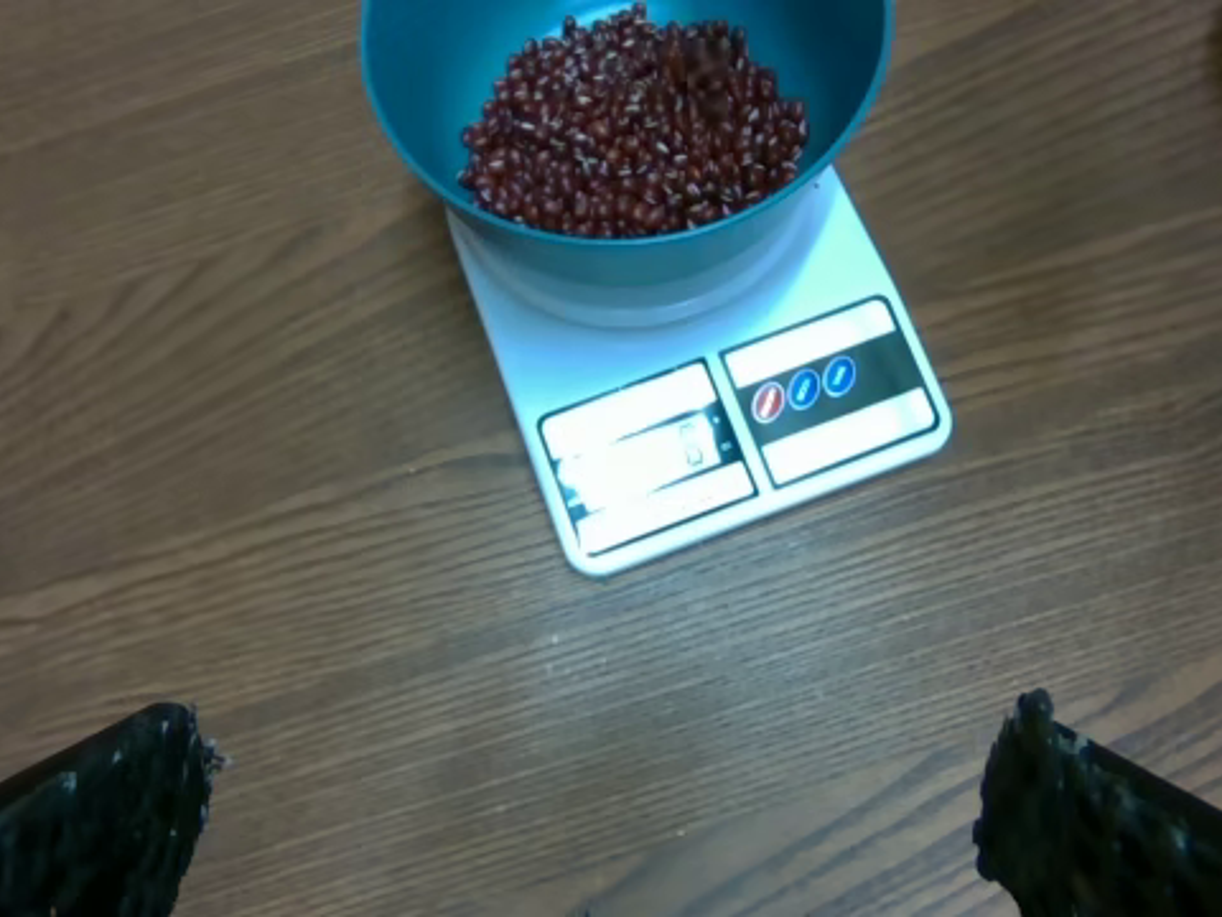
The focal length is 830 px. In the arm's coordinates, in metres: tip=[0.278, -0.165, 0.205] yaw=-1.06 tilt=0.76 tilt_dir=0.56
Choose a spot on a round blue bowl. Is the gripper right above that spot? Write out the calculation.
Round blue bowl: at (439, 42)
Spot straight below the gripper: (631, 731)
Gap right in the picture ~ -0.068 m
Gap up in the picture ~ 0.235 m
Picture right, in the arm's axes = (cos(yaw), sin(yaw)) = (cos(-1.06), sin(-1.06)) = (0.489, -0.872)
Picture up, in the arm's axes = (-sin(yaw), cos(yaw)) = (0.872, 0.489)
Move = gap right * picture right + gap up * picture up = -0.068 * (0.489, -0.872) + 0.235 * (0.872, 0.489) = (0.172, 0.174) m
New position = tip + move = (0.278, -0.165) + (0.172, 0.174) = (0.450, 0.009) m
Distance to move = sqrt(0.172**2 + 0.174**2) = 0.245 m
Lined up (within 0.02 m)? 0.245 >= 0.02, so no
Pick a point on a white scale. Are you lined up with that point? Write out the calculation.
White scale: at (721, 396)
Spot straight below the gripper: (631, 731)
Gap right in the picture ~ 0.034 m
Gap up in the picture ~ 0.120 m
Picture right, in the arm's axes = (cos(yaw), sin(yaw)) = (cos(-1.06), sin(-1.06)) = (0.489, -0.872)
Picture up, in the arm's axes = (-sin(yaw), cos(yaw)) = (0.872, 0.489)
Move = gap right * picture right + gap up * picture up = 0.034 * (0.489, -0.872) + 0.120 * (0.872, 0.489) = (0.121, 0.029) m
New position = tip + move = (0.278, -0.165) + (0.121, 0.029) = (0.399, -0.136) m
Distance to move = sqrt(0.121**2 + 0.029**2) = 0.124 m
Lined up (within 0.02 m)? 0.124 >= 0.02, so no
